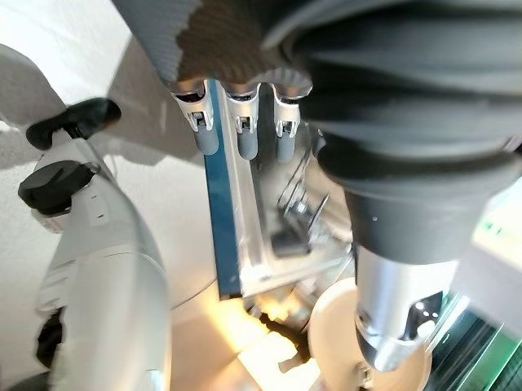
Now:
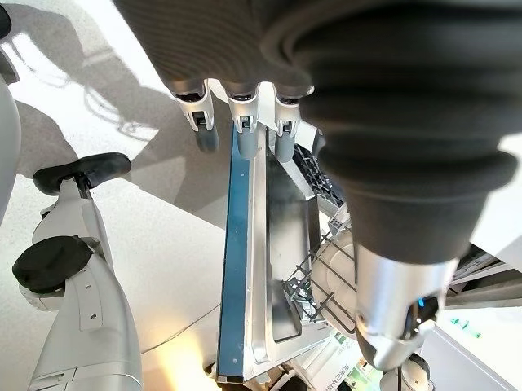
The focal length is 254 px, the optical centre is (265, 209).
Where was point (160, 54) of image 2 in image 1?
on the gripper
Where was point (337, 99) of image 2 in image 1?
on the gripper
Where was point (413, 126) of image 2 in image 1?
on the gripper
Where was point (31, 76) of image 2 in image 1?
out of view
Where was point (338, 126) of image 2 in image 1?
on the gripper
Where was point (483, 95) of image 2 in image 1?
on the gripper
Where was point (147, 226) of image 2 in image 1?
[148, 181]
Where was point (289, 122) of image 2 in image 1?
on the gripper
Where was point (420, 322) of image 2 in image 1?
on the gripper
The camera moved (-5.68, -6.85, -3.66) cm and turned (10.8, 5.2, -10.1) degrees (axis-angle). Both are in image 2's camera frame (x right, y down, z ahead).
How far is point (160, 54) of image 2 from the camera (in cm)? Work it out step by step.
Match in image 1: it moves with the camera, so can't triangulate
Estimated depth ≈ 7.6 cm
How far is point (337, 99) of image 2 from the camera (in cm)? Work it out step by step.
Match in image 1: it moves with the camera, so can't triangulate
Estimated depth ≈ 5.6 cm
